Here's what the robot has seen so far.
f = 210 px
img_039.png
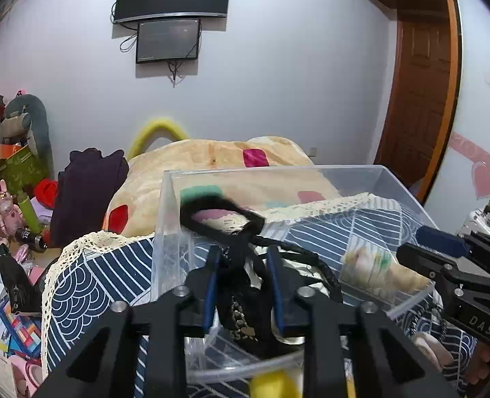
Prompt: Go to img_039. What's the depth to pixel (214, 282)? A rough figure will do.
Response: 3 inches

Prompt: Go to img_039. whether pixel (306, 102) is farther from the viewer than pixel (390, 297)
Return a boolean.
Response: true

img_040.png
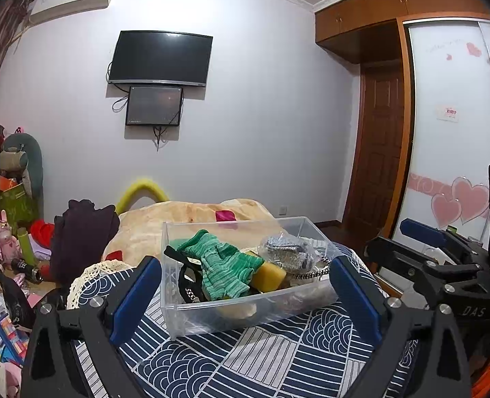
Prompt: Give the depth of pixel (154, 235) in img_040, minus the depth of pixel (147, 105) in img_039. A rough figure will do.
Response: -22 inches

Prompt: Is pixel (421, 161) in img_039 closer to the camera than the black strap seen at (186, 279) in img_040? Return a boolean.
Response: false

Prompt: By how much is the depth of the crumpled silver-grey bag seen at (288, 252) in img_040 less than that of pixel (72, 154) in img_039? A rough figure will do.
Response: 12 inches

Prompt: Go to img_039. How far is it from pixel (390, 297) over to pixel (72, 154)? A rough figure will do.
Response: 35 inches

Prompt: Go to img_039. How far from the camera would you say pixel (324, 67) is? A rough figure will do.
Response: 54 inches

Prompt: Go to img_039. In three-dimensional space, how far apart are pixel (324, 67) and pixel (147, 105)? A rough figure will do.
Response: 54 inches

